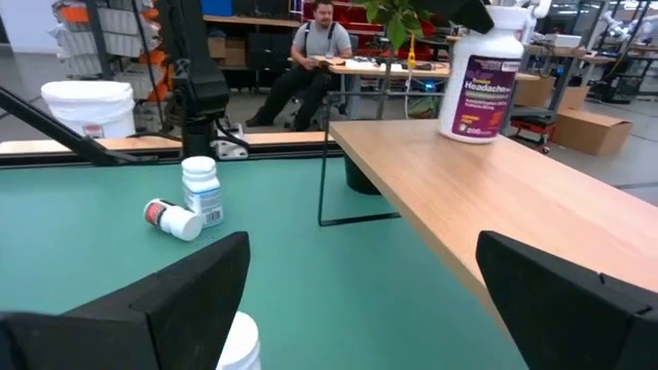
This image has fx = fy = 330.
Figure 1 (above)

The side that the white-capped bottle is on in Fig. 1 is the left.
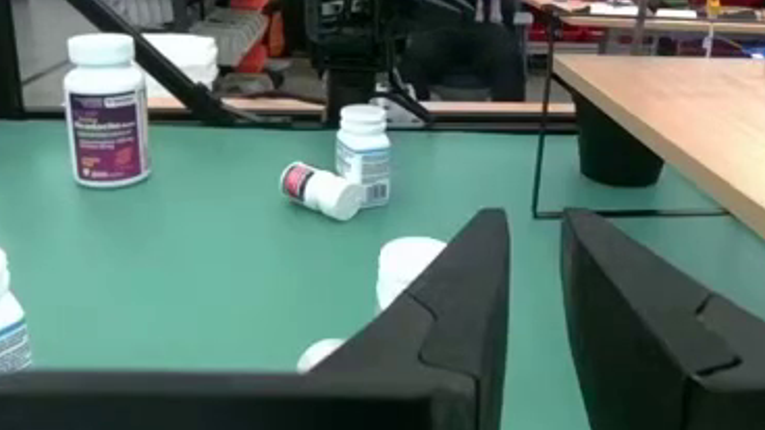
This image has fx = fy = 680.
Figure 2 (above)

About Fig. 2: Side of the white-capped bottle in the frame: left.
